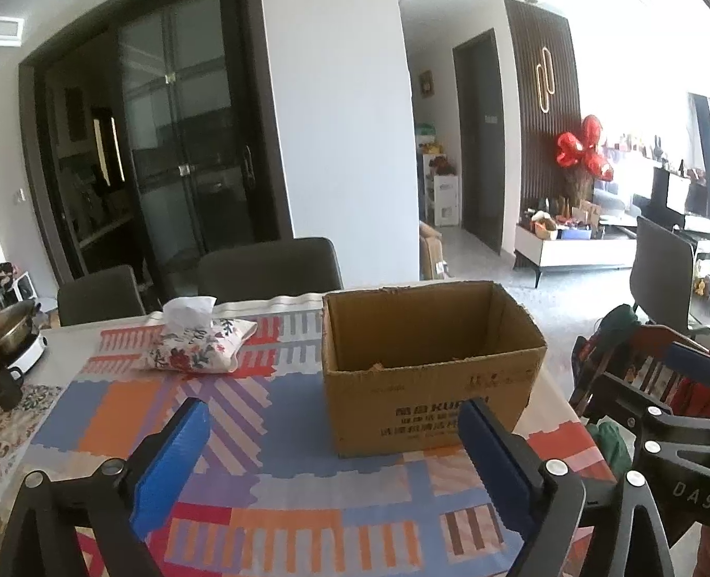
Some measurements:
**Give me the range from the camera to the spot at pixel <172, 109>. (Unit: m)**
The depth is 1.206 m.

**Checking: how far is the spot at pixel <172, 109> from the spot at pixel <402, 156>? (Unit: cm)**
I get 113.7 cm.

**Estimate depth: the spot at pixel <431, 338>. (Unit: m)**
Somewhere near 0.443 m.

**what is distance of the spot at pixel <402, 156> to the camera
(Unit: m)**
The camera is 1.359 m from the spot at pixel <402, 156>.

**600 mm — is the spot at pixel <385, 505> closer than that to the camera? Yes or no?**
yes

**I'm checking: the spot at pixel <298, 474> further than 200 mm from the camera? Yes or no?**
yes

